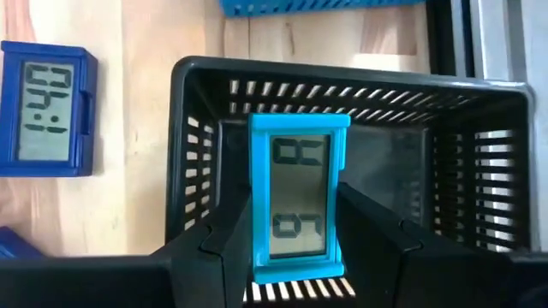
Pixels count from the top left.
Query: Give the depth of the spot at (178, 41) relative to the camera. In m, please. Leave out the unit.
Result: 0.152
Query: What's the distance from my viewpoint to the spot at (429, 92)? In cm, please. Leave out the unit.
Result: 12.3
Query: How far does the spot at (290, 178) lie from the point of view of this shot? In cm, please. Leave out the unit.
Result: 10.1
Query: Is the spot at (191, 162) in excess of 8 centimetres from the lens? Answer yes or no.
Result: yes
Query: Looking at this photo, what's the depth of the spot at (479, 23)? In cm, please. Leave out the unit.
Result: 16.2
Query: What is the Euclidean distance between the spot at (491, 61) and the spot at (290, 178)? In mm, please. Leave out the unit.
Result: 157
